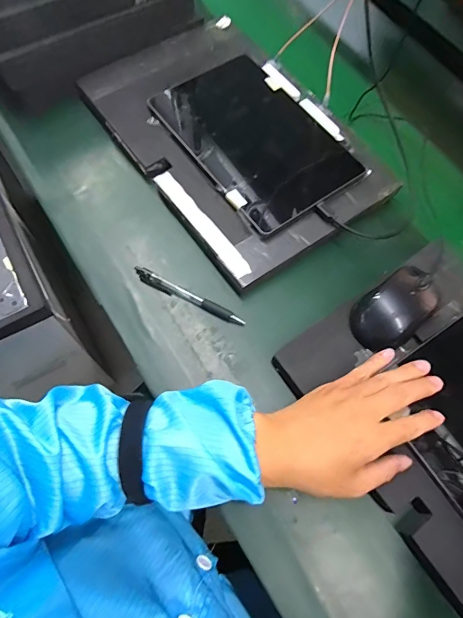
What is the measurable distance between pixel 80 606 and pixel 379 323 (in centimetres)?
36.5

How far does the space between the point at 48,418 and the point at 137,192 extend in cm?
30.6

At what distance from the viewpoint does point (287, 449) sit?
33.4cm

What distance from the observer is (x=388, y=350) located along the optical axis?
0.376 meters

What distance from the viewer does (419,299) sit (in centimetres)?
40.2

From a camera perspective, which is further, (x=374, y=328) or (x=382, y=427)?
(x=374, y=328)

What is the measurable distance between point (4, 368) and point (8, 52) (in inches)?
18.69

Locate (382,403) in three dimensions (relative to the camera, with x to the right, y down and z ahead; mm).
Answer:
(134, 83, 338)

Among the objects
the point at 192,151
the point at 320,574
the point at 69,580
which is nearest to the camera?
the point at 69,580

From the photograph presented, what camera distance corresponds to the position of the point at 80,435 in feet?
1.013

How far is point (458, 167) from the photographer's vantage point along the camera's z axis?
739mm

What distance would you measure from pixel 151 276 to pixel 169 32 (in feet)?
1.242

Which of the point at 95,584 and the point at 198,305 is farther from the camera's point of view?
the point at 198,305

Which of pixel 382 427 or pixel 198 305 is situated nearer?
pixel 382 427

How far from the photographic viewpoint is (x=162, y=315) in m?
0.435

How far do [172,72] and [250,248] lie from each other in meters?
0.298

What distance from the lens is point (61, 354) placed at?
30.03 inches

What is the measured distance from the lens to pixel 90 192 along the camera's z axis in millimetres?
495

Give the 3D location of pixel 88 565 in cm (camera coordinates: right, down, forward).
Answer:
(-12.8, 22.9, 34.2)

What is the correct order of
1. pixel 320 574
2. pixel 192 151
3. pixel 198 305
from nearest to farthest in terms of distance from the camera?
pixel 320 574
pixel 198 305
pixel 192 151

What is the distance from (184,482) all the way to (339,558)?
0.566ft

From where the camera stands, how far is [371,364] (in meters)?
0.374

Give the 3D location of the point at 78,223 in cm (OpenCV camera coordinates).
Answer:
(-18.7, -10.5, 46.7)
